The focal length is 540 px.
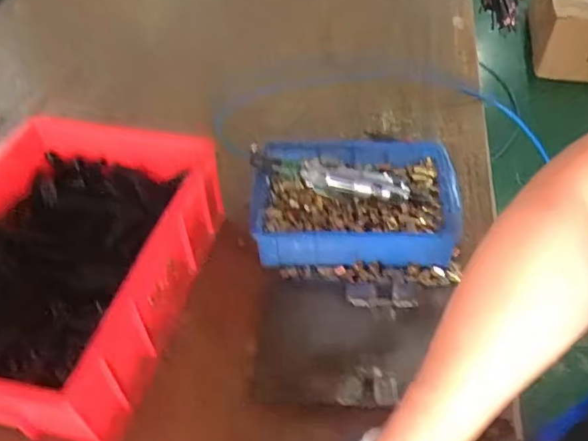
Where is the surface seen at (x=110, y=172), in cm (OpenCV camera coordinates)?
(-27.9, -7.4, 82.7)

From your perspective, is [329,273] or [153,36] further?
[153,36]

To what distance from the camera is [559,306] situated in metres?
0.371

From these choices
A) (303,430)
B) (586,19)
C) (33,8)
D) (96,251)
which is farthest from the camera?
(586,19)

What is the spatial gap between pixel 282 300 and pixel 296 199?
0.637 ft

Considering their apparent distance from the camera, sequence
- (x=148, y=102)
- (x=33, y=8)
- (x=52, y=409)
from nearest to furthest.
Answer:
1. (x=52, y=409)
2. (x=33, y=8)
3. (x=148, y=102)

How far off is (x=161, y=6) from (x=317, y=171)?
37.77 inches

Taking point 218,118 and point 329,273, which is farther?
point 218,118

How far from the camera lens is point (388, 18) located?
57.80 inches

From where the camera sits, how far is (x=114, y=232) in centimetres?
78.0

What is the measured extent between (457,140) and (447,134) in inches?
0.88

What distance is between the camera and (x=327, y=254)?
755mm

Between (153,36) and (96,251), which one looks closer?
(96,251)

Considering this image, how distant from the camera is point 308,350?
0.683m

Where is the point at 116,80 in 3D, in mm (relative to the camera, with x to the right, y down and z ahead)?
(-537, -425, 1629)

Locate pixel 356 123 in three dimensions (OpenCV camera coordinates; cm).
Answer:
(12.2, -18.9, 103.5)

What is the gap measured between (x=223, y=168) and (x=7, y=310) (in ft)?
1.126

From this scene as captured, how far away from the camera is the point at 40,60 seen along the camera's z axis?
1.530 m

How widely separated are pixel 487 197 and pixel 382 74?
2.530 ft

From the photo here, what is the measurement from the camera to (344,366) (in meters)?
0.679

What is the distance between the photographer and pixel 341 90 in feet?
3.334

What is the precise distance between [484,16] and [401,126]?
146.9 centimetres

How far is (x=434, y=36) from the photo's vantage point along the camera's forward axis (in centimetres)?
152.8
